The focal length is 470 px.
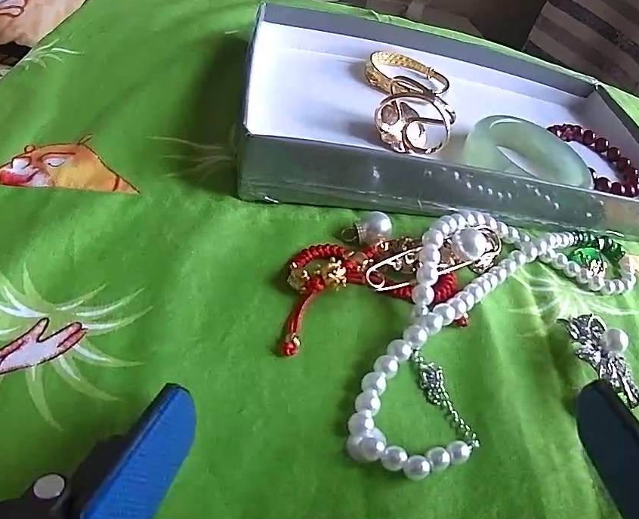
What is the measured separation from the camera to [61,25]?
0.922 ft

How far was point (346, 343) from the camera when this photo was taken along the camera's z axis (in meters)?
0.154

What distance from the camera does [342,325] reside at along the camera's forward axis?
0.519 feet

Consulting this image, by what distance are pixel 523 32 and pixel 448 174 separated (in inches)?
42.97

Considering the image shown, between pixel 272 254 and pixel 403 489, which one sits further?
pixel 272 254

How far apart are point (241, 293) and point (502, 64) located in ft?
0.928

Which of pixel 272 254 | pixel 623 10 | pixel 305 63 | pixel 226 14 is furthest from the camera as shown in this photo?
pixel 623 10

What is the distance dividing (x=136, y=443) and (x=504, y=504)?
4.23 inches

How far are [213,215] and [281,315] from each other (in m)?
0.052

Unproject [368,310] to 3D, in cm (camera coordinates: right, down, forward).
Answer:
(1.7, 1.8, 16.4)

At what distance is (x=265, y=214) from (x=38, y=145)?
0.392ft

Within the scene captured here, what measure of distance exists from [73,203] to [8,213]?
30 mm

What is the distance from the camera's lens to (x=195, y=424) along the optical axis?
11.4 centimetres

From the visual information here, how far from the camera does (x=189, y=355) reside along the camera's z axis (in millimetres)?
140

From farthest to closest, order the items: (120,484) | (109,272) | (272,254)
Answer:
(272,254), (109,272), (120,484)

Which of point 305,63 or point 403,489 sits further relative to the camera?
point 305,63

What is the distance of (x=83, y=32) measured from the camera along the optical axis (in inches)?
10.88

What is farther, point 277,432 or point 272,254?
point 272,254

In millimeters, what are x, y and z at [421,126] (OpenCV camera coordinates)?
(54, -72, 240)

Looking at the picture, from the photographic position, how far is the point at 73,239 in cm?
15.8

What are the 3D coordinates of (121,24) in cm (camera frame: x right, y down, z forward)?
(-15.3, -17.1, 29.2)

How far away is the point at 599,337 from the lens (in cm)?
15.8

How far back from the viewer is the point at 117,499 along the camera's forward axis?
74mm
